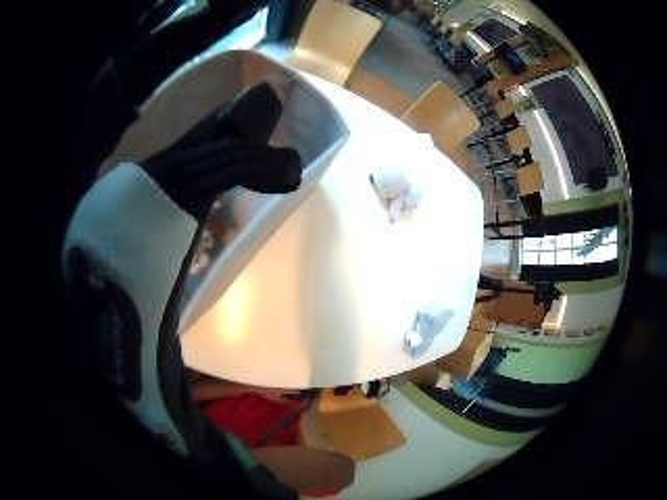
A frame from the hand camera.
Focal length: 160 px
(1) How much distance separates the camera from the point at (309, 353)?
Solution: 28.5 centimetres
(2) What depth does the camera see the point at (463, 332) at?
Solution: 46.2 centimetres
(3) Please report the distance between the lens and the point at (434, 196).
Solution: 42.0 centimetres
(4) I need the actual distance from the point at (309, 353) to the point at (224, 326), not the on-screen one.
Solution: 18.6 centimetres
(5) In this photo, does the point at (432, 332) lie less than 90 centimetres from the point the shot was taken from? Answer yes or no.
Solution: Yes
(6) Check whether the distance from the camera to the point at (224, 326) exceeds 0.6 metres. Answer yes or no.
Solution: No
